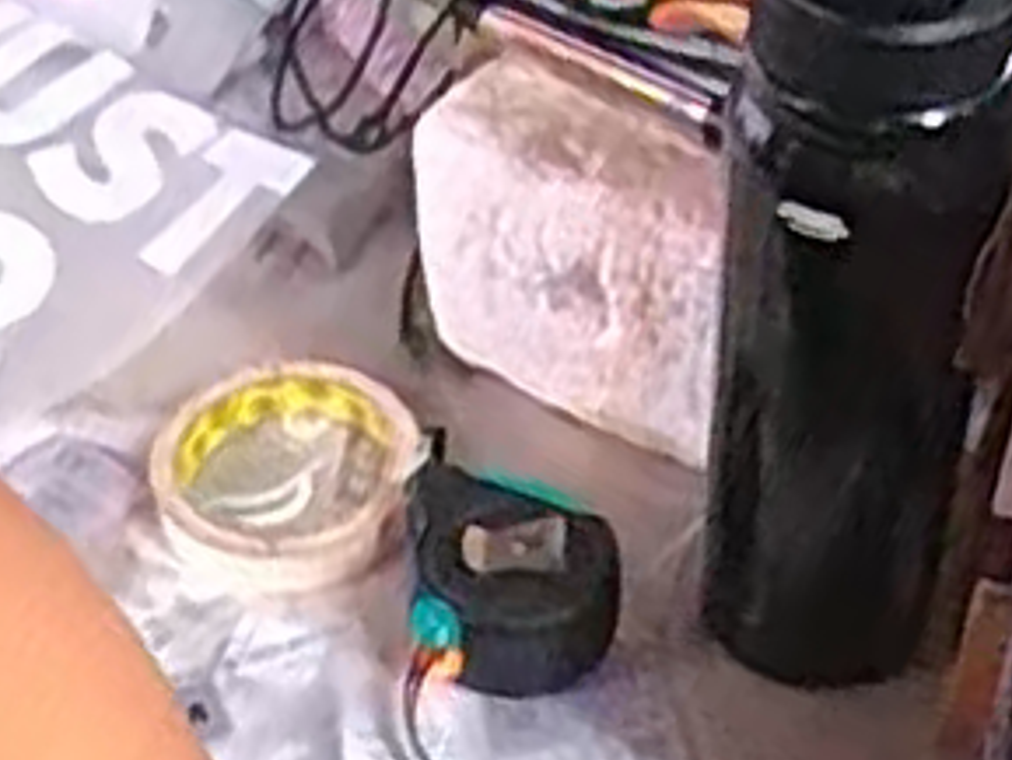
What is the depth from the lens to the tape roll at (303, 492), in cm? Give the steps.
Edge pixels: (146, 461), (424, 459)
Physical size parallel to the image plane ≈ 9.9 cm
Size in pixels = √((424 − 146)² + (461 − 459)²) = 278 px
Focal length ≈ 1970 px
Depth = focal length × physical size ÷ size in pixels = 1970 × 9.9 ÷ 278 = 70.2 cm
